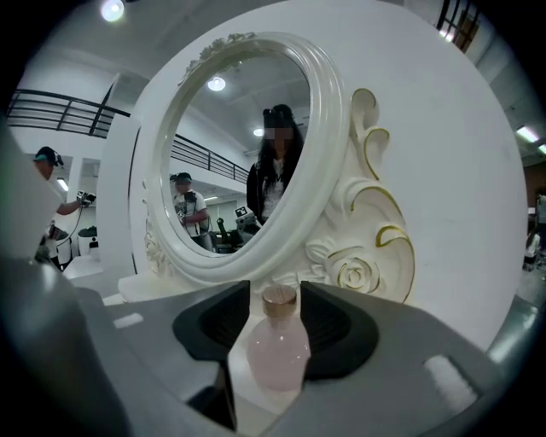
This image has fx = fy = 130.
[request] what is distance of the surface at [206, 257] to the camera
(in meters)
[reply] 0.23 metres
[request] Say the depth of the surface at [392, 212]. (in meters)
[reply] 0.11 metres
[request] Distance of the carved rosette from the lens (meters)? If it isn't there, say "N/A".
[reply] 0.12 metres
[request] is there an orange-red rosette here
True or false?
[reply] false
